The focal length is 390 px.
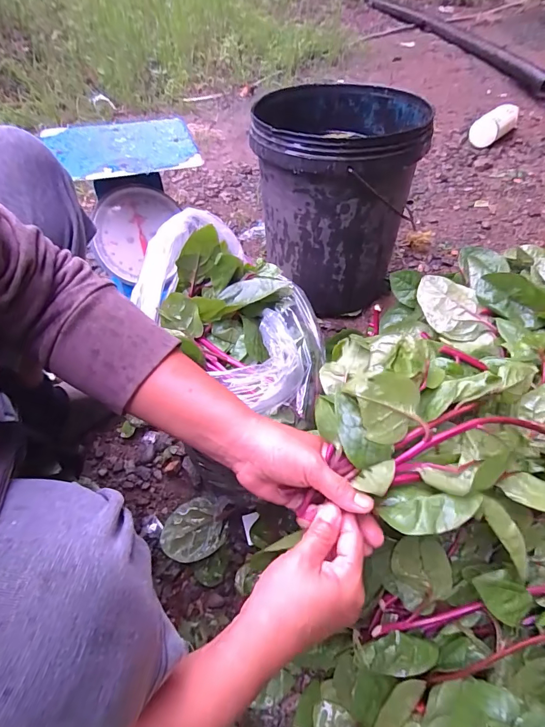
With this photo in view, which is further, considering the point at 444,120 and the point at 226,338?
the point at 444,120

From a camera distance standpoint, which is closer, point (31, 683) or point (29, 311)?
point (31, 683)

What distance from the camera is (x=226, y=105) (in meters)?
1.74

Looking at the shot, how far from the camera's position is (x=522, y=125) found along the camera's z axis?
144.7 cm

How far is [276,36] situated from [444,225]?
1743 mm

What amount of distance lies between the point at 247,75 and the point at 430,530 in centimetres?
230.8

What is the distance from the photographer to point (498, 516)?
314 mm

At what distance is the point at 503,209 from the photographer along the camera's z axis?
1093mm

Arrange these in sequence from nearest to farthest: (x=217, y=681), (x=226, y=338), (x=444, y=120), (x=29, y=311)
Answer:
(x=217, y=681), (x=29, y=311), (x=226, y=338), (x=444, y=120)

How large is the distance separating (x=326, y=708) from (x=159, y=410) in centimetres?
40.1

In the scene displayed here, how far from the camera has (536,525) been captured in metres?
0.42

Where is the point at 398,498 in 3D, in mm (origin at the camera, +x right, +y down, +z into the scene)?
(104, 111, 322)

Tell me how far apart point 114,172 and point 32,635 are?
2.524 ft

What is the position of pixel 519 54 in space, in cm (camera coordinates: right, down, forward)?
(109.3, -136.8, 173.0)

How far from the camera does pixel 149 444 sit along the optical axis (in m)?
0.68

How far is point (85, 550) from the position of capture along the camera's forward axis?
0.671 ft

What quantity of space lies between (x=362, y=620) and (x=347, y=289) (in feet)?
1.82

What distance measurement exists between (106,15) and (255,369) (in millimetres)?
2566

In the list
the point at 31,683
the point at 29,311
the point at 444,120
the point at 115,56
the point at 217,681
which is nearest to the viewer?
the point at 31,683

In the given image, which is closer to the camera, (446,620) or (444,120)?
(446,620)

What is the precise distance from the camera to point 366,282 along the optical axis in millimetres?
789

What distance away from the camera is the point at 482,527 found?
40.9 cm

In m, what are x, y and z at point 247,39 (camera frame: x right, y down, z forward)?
(-0.145, -1.911, 2.305)
